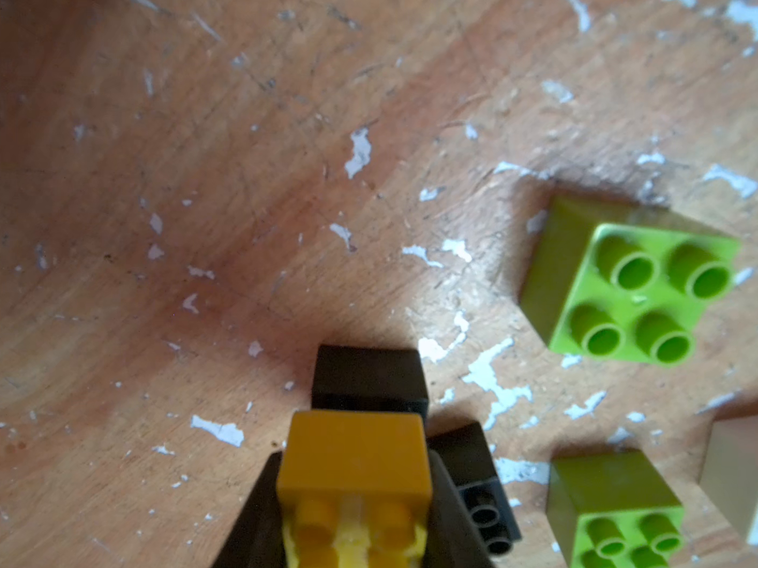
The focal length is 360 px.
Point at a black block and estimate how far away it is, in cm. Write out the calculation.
Pixel: (367, 379)
Opposite edges: (314, 375), (425, 383)
Span in the image = sqrt((425 - 314)^2 + (383 - 375)^2) = 111 px
Real span ≈ 3.1 cm
Distance = focal length * real span / span in the image = 360 * 3.1 / 111 = 10.1 cm
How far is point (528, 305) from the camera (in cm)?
9.5
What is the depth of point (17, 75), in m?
0.08
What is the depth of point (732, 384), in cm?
11.1
